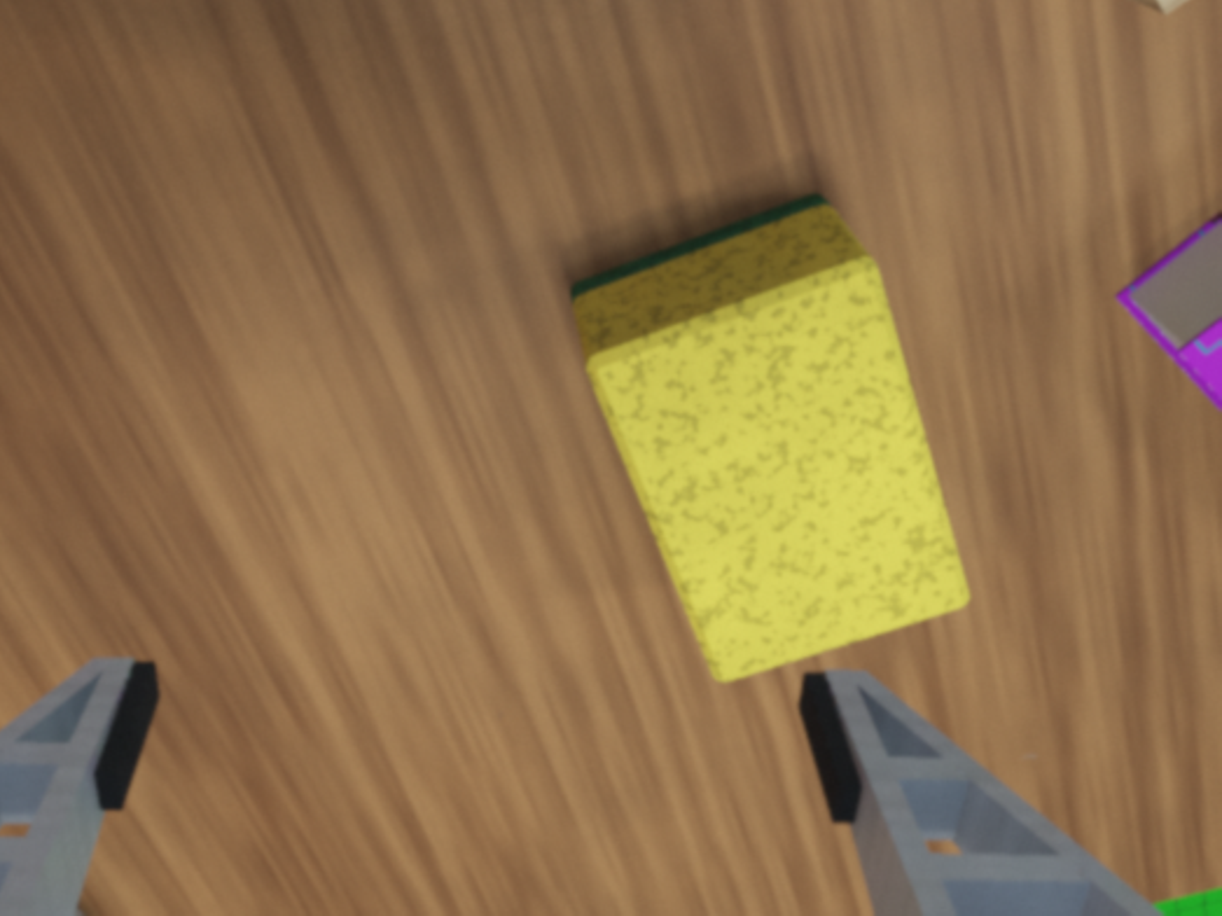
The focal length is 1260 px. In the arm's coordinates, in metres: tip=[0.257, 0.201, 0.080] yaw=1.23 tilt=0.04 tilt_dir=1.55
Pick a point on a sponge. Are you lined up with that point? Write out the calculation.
Sponge: pixel (772, 435)
Spot straight below the gripper: (461, 211)
Error right in the picture ≈ 0.061 m
Error up in the picture ≈ -0.032 m
Picture right, in the arm's axes = (cos(yaw), sin(yaw)) = (cos(1.23), sin(1.23)) = (0.334, 0.942)
Picture up, in the arm's axes = (-sin(yaw), cos(yaw)) = (-0.942, 0.334)
Move = error right × picture right + error up × picture up = 0.061 × (0.334, 0.942) + (-0.032) × (-0.942, 0.334) = (0.051, 0.047) m
New position = tip + move = (0.257, 0.201) + (0.051, 0.047) = (0.308, 0.248) m
Length of the move = √(0.051² + 0.047²) = 0.069 m
Lined up (within 0.02 m)? 0.069 ≥ 0.02, so no
